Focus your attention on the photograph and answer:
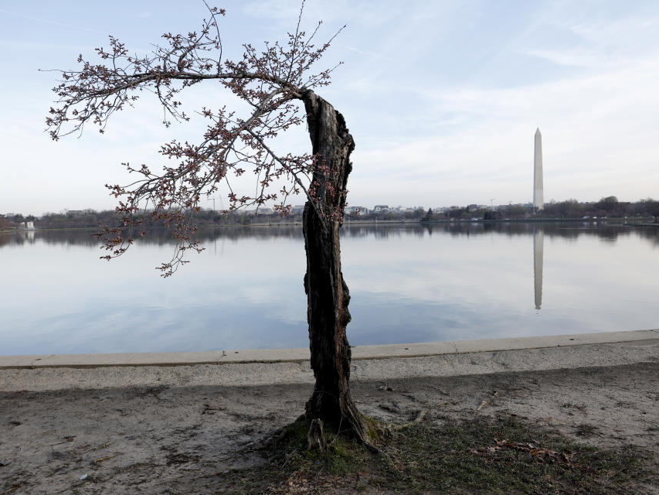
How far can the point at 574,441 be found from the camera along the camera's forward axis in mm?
4484

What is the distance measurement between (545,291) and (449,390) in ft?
42.4

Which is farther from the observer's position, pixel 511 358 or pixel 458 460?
pixel 511 358

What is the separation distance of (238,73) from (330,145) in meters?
0.96

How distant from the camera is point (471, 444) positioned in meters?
4.42

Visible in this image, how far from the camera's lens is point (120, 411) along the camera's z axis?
5559 millimetres

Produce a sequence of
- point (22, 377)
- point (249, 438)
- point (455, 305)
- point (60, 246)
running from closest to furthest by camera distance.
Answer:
point (249, 438)
point (22, 377)
point (455, 305)
point (60, 246)

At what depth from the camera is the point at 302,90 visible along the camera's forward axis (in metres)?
4.29

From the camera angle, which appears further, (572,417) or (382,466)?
(572,417)

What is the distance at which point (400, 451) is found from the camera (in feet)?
14.3

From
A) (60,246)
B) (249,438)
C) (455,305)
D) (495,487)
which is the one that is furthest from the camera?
(60,246)

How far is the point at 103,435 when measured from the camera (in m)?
4.93

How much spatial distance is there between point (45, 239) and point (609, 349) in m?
77.8

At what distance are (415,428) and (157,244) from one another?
49110mm

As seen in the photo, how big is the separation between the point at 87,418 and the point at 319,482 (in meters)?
2.97

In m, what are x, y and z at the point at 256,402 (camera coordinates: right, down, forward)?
(-0.85, 1.81, 5.80)

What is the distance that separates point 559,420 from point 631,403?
1.10m

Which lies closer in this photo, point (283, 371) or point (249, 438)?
point (249, 438)

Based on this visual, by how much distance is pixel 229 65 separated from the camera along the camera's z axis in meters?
4.05

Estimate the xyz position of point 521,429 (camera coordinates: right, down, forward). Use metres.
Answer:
(1.86, 1.76, 4.73)

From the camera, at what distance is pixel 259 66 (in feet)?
13.4

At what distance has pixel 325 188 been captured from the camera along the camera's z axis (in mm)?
4077

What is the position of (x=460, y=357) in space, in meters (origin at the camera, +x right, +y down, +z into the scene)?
(1.92, 1.60, 7.15)
